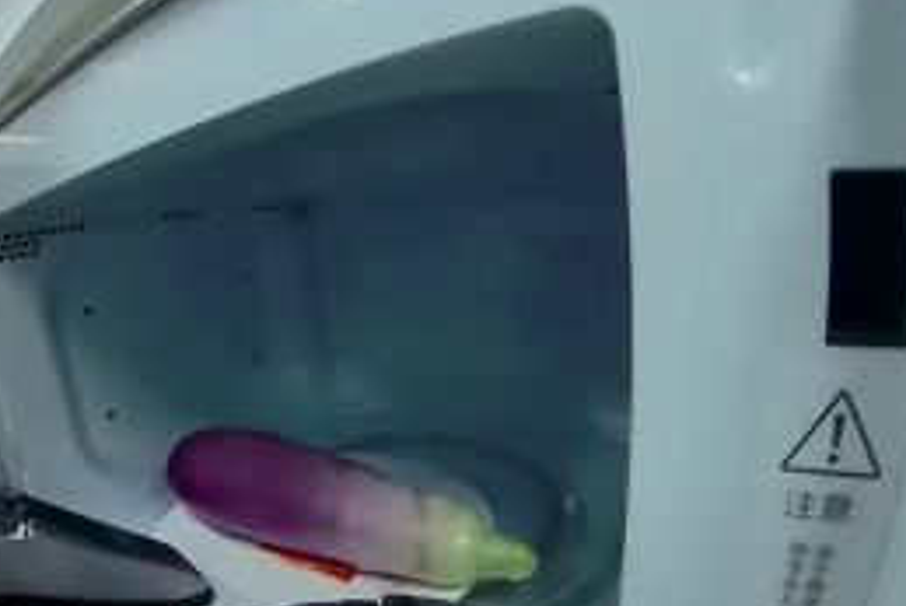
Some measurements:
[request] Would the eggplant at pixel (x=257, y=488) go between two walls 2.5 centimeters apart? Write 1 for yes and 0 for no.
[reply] 0
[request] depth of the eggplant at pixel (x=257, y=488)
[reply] 212 millimeters
